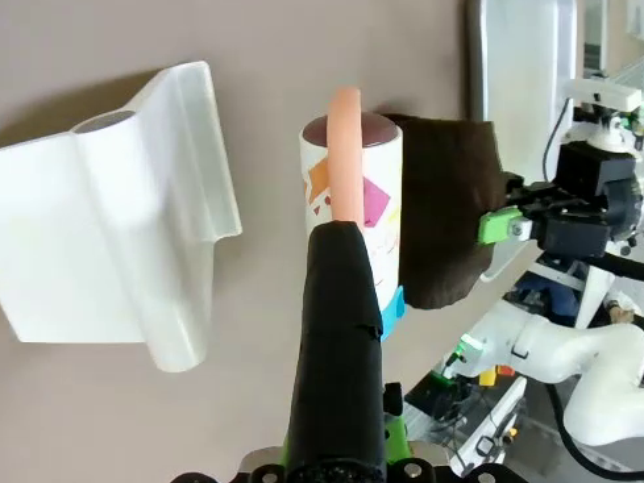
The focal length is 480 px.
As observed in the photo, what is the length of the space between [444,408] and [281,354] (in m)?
0.591

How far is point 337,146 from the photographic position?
6.26 inches

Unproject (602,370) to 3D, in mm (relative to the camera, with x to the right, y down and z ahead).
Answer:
(500, 221, 726)

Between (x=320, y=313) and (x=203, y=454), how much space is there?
0.954ft

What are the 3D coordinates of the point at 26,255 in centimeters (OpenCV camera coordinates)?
(-13.2, 0.5, 18.6)

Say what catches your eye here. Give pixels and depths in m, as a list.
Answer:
- stand (94, 252): 0.181 m
- drum (383, 234): 0.184 m

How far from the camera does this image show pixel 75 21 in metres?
0.192

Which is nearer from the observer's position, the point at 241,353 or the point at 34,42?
the point at 34,42

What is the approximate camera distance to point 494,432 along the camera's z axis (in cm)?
113.8

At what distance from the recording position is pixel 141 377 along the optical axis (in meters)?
0.284

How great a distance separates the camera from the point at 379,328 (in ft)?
0.386

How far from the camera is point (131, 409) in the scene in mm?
284

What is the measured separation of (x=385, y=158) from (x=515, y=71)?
440mm

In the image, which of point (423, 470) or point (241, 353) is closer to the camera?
point (423, 470)

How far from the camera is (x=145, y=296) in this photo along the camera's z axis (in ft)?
0.573

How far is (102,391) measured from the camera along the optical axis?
0.264 meters

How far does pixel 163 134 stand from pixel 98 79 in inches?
2.61

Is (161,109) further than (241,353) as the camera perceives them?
No
